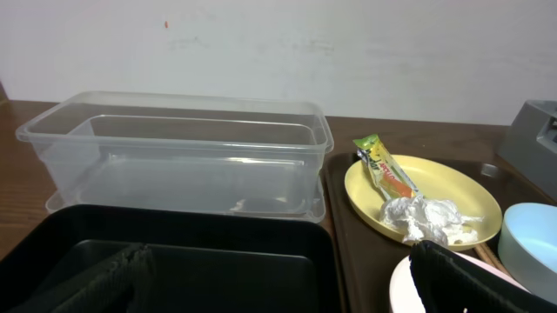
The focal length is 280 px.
### How far should you strafe to line up with the black tray seen at (242,264)? Report lengths in millimetres.
38 millimeters left

### How far should you strafe to line up with the yellow plate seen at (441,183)? Report lengths in millimetres.
230 millimeters right

### How far should you strafe to line up with the white tissue? Report lengths in millimetres.
153 millimeters right

